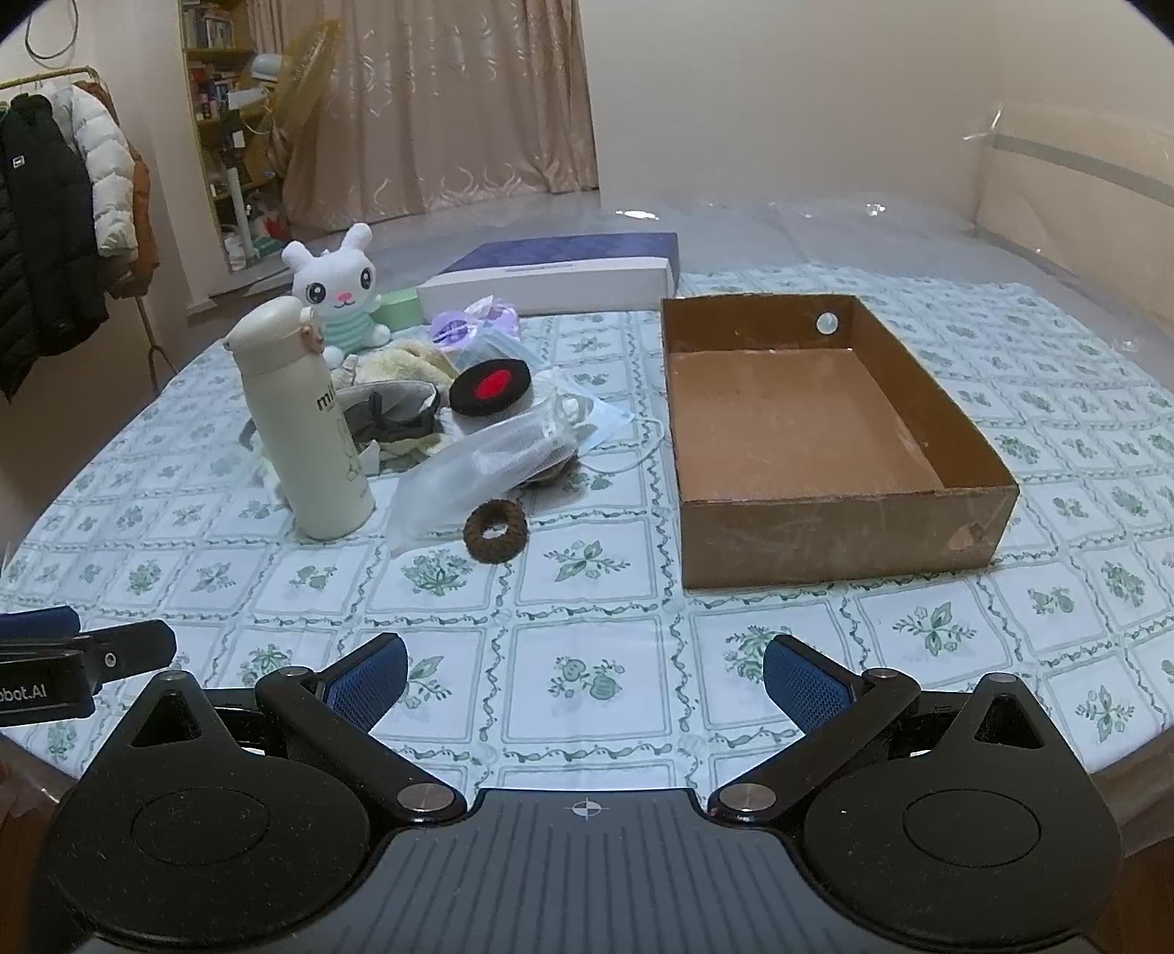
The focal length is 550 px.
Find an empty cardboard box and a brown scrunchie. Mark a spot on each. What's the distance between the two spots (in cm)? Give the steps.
Empty cardboard box: at (822, 434), depth ≈ 42.3 cm
Brown scrunchie: at (496, 530), depth ≈ 38.5 cm
Offset in the image plane ≈ 26.9 cm
Depth offset = 42.3 − 38.5 = 3.8 cm
Straight-line distance = √(offset in the image plane² + depth offset²) = √(26.9² + 3.8²) = 27.2 cm
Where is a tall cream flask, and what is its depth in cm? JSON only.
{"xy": [309, 426], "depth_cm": 34.7}
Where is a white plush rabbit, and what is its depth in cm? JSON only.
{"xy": [336, 294], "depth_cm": 62.7}
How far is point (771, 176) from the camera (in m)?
1.27
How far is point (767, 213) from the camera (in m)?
1.18
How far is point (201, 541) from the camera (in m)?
0.41
